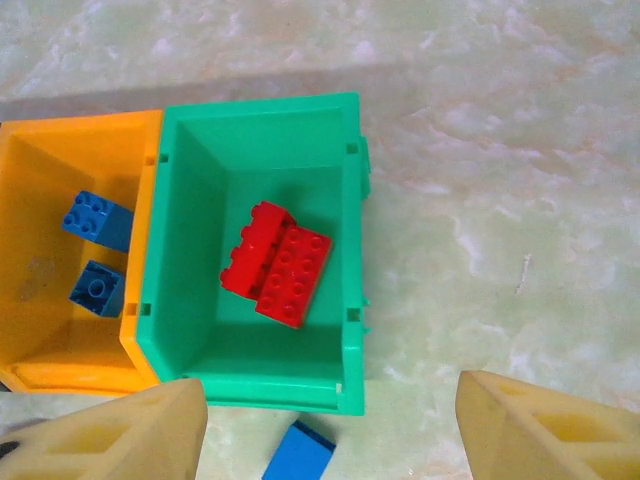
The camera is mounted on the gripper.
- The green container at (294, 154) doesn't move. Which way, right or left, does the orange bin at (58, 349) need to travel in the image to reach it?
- right
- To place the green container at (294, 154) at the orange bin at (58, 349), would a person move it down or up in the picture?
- down
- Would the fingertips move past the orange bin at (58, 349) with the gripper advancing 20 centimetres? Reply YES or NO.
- YES
